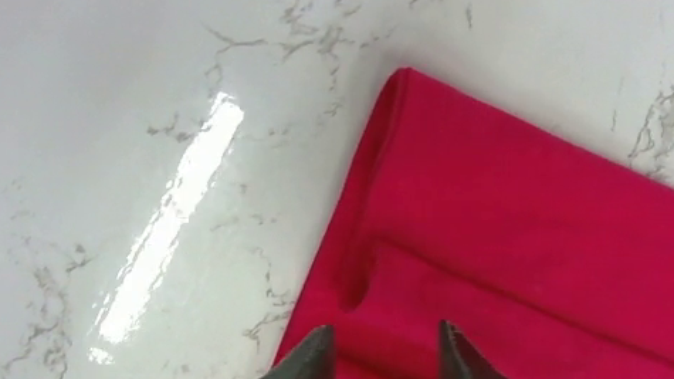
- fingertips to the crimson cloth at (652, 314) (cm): 15.9
